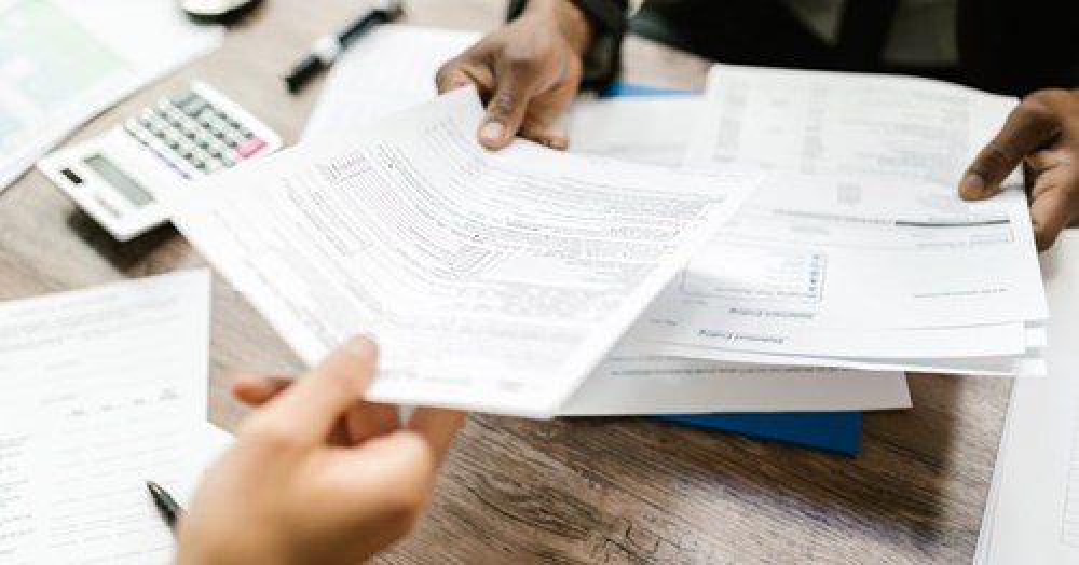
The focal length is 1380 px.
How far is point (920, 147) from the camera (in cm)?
83.3
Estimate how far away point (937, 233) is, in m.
0.77
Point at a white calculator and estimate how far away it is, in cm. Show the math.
Location: (156, 158)
Edge pixels: (67, 195), (253, 117)
Size in the image = √((253 - 67)² + (195 - 117)²) = 202 px
Physical size ≈ 12.4 cm
Depth = focal length · physical size / size in the image = 1380 · 12.4 / 202 = 84.7 cm
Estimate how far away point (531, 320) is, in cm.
63.5
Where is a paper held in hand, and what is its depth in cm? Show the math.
Location: (454, 251)
Edge pixels: (173, 221), (683, 264)
Size in the image = √((683 - 173)² + (264 - 221)²) = 512 px
Physical size ≈ 24.9 cm
Depth = focal length · physical size / size in the image = 1380 · 24.9 / 512 = 67.1 cm
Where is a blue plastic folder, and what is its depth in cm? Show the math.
Location: (765, 423)
Edge pixels: (618, 83), (799, 445)
Size in the image = √((799 - 618)² + (445 - 83)²) = 405 px
Physical size ≈ 21.4 cm
Depth = focal length · physical size / size in the image = 1380 · 21.4 / 405 = 72.9 cm
